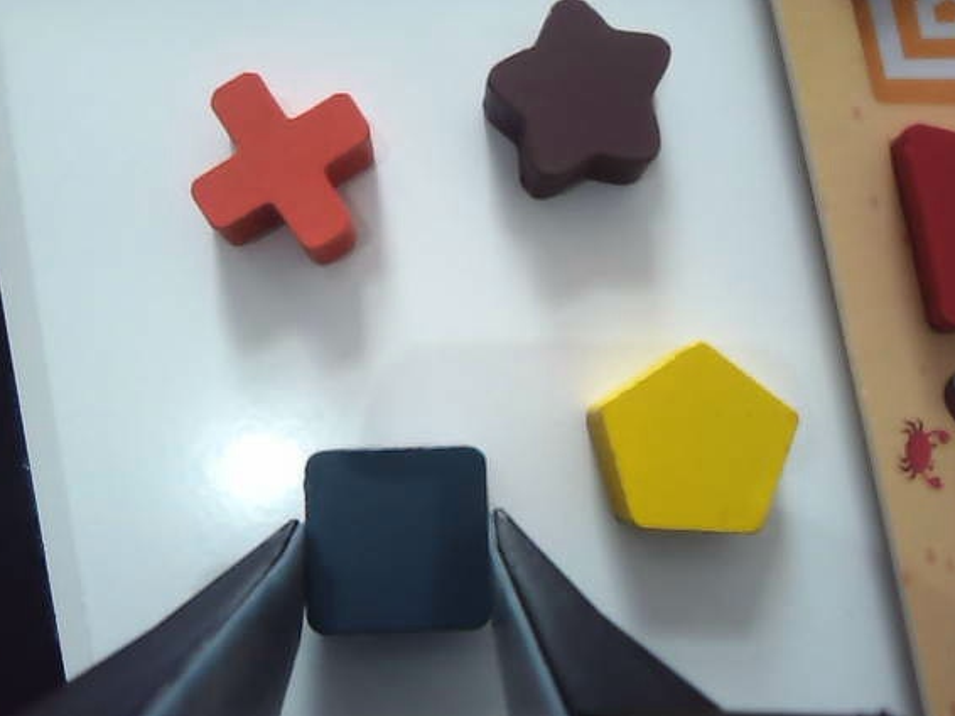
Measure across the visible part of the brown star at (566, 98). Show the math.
Real size ≈ 3.0 cm
Edge pixels: (487, 90), (654, 109)
Size in pixels = √((654 - 487)² + (109 - 90)²) = 168 px
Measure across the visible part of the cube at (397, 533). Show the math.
Real size ≈ 3.1 cm
Edge pixels: (395, 450), (400, 632)
Size in pixels = √((400 - 395)² + (632 - 450)²) = 182 px
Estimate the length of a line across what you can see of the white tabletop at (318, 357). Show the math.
Real size ≈ 18.5 cm
Edge pixels: (16, 357), (842, 357)
Size in pixels = 842 - 16 = 826 px
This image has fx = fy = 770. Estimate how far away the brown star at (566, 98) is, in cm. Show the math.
Depth = focal length · real size / size in pixels = 770 · 3.0 / 168 = 13.8 cm
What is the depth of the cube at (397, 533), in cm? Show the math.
Depth = focal length · real size / size in pixels = 770 · 3.1 / 182 = 13.1 cm
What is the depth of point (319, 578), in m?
0.132
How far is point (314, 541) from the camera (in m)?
0.132
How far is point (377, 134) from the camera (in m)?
0.151
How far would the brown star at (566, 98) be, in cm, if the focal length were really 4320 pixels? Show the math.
Depth = focal length · real size / size in pixels = 4320 · 3.0 / 168 = 77.1 cm
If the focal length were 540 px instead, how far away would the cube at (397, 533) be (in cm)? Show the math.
Depth = focal length · real size / size in pixels = 540 · 3.1 / 182 = 9.2 cm
